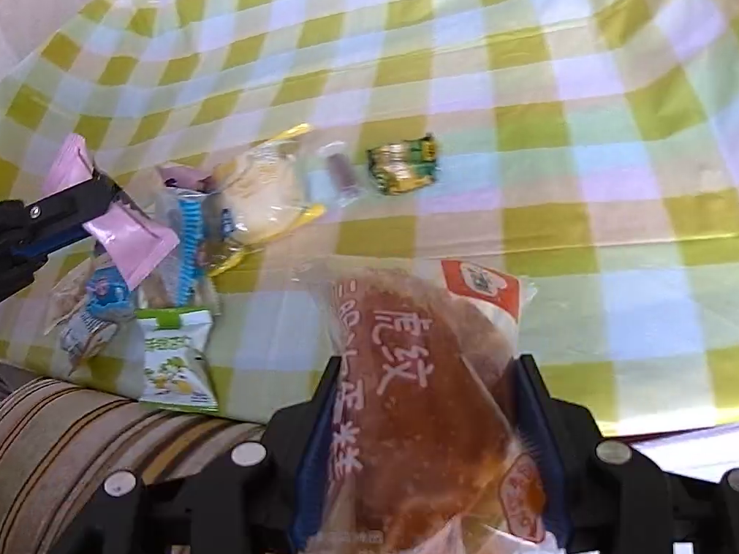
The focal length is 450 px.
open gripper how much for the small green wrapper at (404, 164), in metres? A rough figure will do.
About 0.05 metres
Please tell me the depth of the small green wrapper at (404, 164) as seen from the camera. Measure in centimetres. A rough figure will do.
About 31 centimetres
